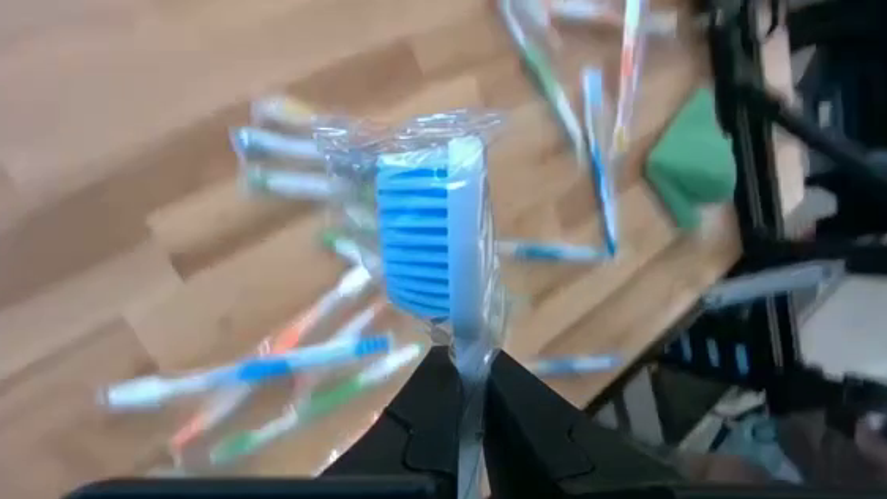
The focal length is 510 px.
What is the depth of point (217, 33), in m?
0.32
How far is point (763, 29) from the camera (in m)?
0.60
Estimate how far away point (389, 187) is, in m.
0.10
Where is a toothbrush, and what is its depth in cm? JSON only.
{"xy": [245, 442], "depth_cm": 35.9}
